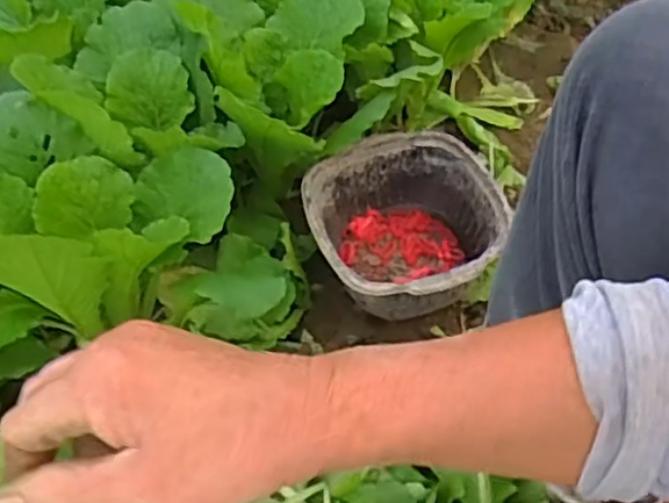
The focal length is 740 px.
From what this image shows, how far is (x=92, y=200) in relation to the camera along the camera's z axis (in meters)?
0.688

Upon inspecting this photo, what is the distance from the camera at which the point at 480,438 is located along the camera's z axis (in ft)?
0.946

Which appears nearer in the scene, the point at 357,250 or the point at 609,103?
the point at 609,103

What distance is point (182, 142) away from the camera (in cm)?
65.6

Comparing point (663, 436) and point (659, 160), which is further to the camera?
point (659, 160)

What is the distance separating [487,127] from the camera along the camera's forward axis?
898 mm

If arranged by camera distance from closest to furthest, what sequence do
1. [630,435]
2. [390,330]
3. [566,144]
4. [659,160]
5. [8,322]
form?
[630,435]
[659,160]
[566,144]
[8,322]
[390,330]

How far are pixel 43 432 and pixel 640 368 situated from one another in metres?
0.225

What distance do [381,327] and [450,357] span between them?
0.475m

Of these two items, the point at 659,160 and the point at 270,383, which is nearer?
the point at 270,383

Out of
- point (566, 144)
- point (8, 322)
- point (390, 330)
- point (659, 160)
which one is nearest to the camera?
point (659, 160)

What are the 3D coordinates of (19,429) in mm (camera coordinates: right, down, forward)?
(-115, 65, 286)

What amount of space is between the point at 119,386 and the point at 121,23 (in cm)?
56.1

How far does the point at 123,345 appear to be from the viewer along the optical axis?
0.925 ft

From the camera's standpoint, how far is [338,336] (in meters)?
0.757

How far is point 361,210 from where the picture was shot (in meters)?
0.814

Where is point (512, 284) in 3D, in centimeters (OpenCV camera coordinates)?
(13.5, 2.5, 55.1)

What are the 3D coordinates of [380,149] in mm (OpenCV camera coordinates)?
(49, -108, 776)

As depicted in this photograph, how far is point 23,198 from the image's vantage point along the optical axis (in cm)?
65.6

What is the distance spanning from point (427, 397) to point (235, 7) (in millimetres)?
568

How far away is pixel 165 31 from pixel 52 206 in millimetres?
209

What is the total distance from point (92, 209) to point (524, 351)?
500 mm

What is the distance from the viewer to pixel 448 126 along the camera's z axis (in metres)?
0.874
